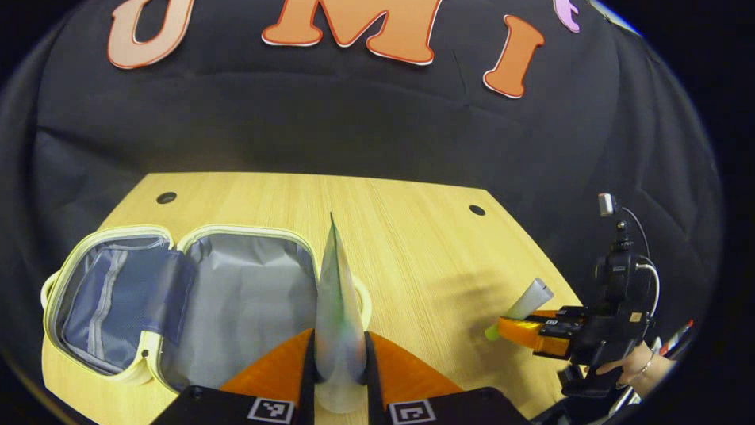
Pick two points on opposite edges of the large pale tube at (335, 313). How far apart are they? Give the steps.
True size ≈ 2.1 cm
Edge pixels: (316, 313), (360, 313)
Apparent size = 360 − 316 = 44 px
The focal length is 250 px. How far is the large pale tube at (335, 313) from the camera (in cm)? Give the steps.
Distance from the camera = focal length × true size / apparent size = 250 × 2.1 / 44 = 11.9 cm
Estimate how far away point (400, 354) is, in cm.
11.1
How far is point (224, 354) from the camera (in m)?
0.27
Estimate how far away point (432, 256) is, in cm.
49.8
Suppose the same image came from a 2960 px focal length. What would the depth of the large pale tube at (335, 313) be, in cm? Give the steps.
Distance from the camera = focal length × true size / apparent size = 2960 × 2.1 / 44 = 141.3 cm
